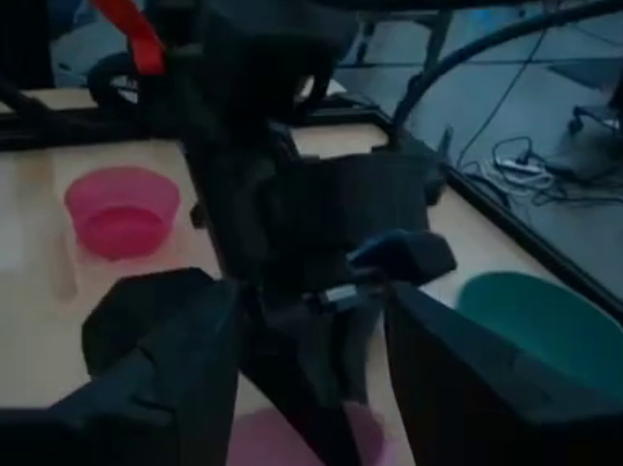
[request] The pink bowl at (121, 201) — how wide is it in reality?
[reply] 4.4 inches
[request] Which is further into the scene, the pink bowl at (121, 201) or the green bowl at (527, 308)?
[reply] the pink bowl
